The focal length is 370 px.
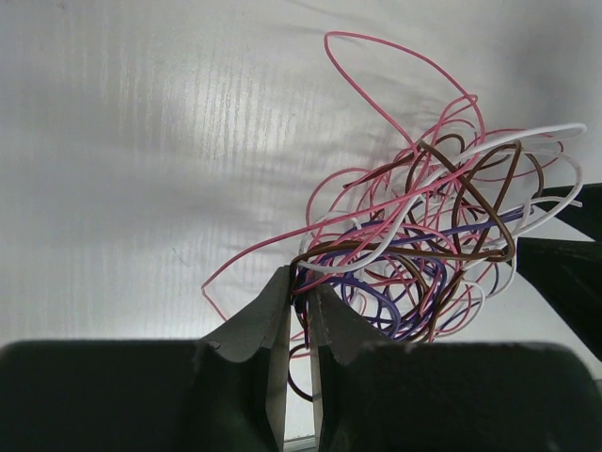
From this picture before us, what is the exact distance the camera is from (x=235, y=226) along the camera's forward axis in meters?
0.19

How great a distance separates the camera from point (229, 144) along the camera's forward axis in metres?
0.17

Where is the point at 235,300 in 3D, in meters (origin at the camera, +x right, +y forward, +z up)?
(-0.031, 0.201, -0.037)

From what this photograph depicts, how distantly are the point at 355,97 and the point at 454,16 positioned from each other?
7.1cm

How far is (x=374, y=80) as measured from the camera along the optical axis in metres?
0.19

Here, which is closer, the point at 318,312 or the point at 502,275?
the point at 318,312

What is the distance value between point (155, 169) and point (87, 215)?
3.5 cm

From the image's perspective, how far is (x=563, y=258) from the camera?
191 mm

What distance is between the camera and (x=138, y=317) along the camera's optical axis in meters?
0.18

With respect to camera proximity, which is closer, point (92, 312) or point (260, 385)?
point (260, 385)

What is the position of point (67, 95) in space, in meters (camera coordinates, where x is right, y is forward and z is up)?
(-0.087, 0.142, 0.053)

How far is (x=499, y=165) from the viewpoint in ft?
0.78

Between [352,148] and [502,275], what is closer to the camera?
[352,148]

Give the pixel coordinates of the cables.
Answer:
(414, 240)

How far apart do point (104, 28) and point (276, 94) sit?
72 mm

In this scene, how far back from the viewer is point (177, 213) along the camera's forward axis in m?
0.17

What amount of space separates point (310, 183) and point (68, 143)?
110 mm

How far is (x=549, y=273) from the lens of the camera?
0.20 meters
